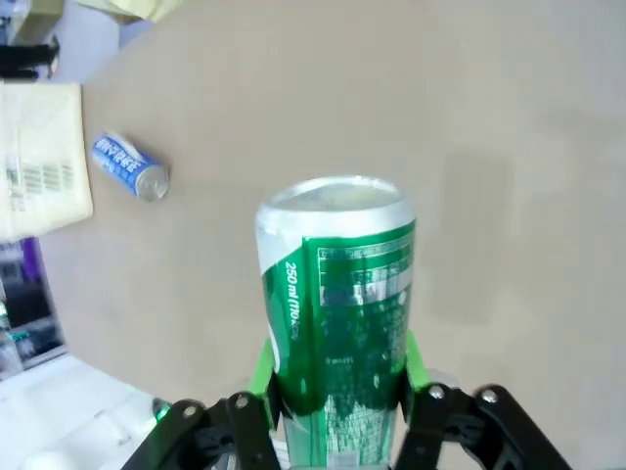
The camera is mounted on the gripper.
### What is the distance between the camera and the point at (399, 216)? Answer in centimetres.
11.3

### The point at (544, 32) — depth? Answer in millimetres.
209

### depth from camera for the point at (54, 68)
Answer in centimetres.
213.7

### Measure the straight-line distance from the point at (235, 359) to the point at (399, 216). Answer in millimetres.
382

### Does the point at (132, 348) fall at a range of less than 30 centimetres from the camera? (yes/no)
No.

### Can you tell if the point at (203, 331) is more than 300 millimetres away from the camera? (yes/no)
Yes.

